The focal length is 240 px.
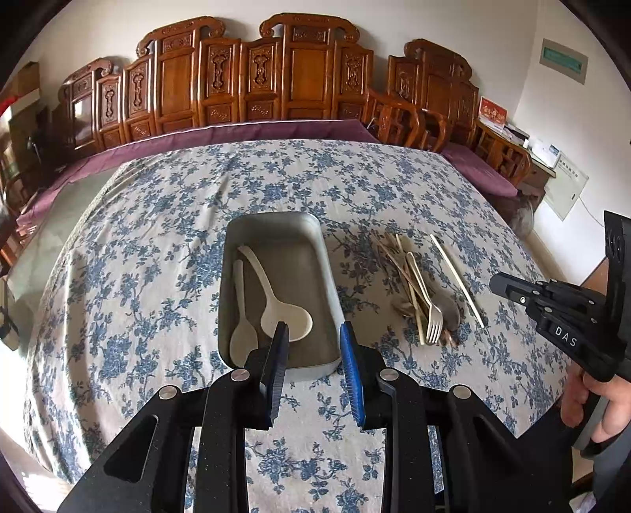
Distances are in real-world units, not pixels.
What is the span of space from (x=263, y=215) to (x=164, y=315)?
189mm

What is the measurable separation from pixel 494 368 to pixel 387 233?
280mm

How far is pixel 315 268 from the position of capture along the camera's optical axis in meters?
0.33

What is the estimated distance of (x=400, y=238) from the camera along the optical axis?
394 millimetres

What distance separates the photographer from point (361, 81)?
3.315 feet

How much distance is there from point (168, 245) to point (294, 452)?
339mm

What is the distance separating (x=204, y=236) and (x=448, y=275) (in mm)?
397

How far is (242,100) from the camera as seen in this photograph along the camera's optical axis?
98.3 cm

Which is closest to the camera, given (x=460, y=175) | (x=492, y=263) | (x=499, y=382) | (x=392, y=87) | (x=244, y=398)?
(x=244, y=398)

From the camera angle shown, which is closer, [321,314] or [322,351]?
[322,351]

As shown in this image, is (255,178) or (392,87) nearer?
(255,178)

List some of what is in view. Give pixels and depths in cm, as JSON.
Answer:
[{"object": "grey metal tray", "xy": [327, 276], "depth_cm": 28.1}]

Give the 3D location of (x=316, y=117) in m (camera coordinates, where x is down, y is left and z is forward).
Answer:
(-0.809, -0.005, 1.114)

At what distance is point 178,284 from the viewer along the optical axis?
0.967 feet

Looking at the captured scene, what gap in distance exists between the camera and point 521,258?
41.0cm

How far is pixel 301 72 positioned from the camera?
0.95 meters

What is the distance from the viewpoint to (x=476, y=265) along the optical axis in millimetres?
375

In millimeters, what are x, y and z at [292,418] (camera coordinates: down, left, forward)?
(151, 22, 210)
